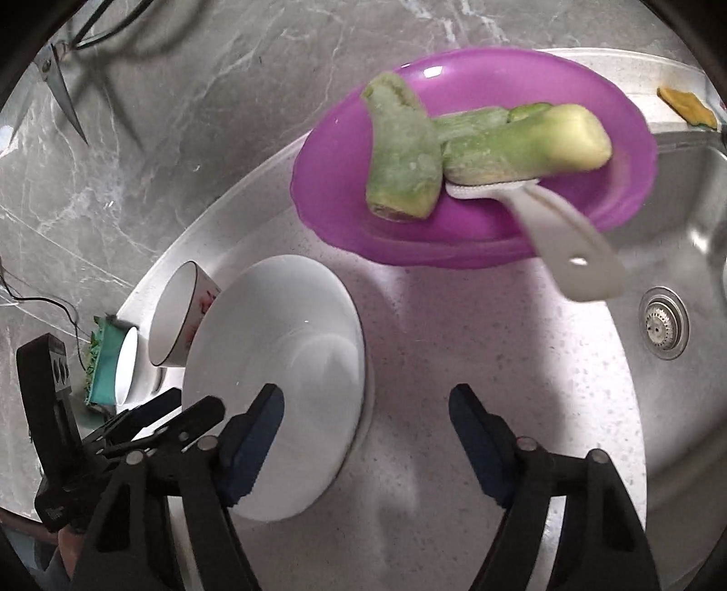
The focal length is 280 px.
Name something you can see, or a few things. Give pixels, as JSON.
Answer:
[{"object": "sink", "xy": [682, 254]}]

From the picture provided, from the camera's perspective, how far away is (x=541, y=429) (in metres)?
0.112

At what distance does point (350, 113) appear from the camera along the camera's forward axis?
0.167 m

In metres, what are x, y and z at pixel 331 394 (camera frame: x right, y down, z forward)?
(-0.022, 0.052, 0.176)

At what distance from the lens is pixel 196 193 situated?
0.253 meters

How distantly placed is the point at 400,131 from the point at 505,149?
59 millimetres

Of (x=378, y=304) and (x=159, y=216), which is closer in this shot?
(x=378, y=304)

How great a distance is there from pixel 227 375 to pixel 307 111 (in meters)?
0.238

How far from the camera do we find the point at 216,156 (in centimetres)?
21.9

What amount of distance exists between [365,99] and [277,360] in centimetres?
19.7

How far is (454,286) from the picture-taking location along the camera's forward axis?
16.5 cm

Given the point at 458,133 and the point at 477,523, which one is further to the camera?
the point at 458,133

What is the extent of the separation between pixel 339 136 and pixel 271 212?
0.151 m

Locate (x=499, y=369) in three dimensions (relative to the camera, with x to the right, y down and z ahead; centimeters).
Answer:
(7.1, 3.0, 13.5)

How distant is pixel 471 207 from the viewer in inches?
6.74

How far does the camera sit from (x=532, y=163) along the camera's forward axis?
0.111 m

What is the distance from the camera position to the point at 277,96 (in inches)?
7.10

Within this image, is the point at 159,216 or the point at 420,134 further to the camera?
the point at 159,216
